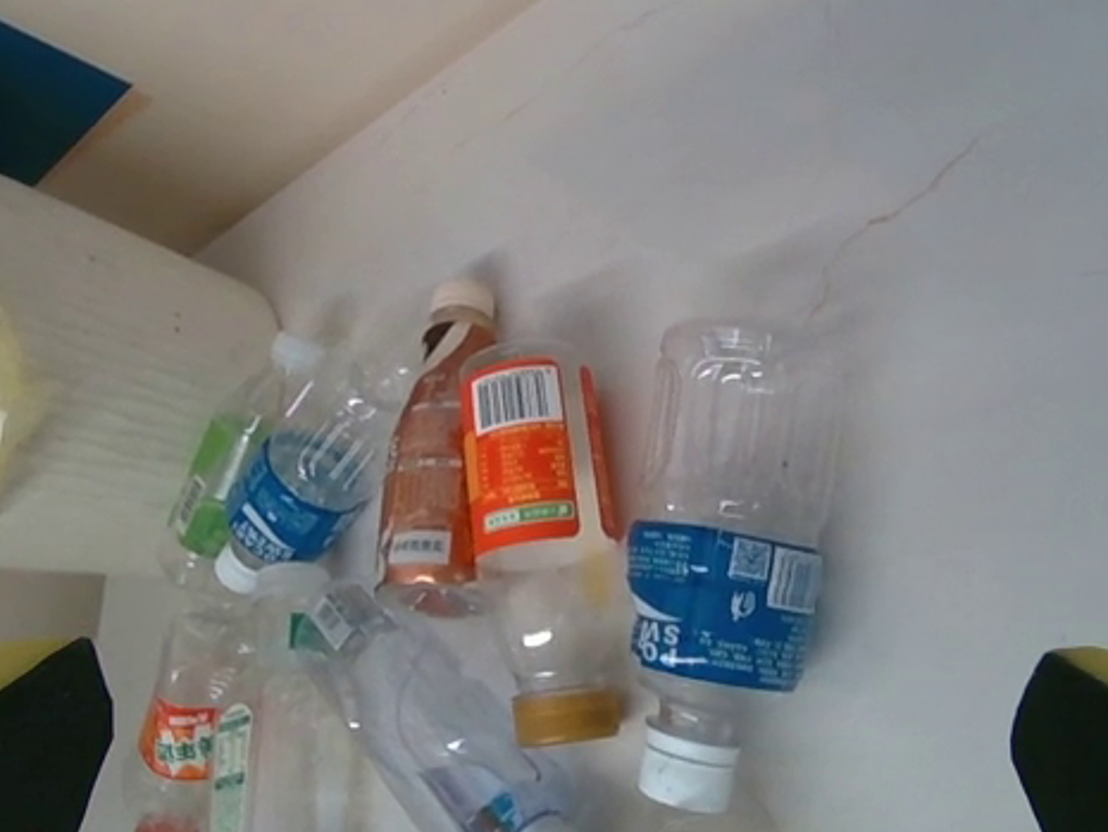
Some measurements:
I'm wondering whether the white cap near (687, 773) is less wide than 10 mm. No.
Judging by the image, how wide do you think the white-capped bottle near (725, 563) is? roughly 62 mm
I'd like to know the distance between the white cap near (687, 773) and the white-capped bottle near (725, 563). About 69 mm.
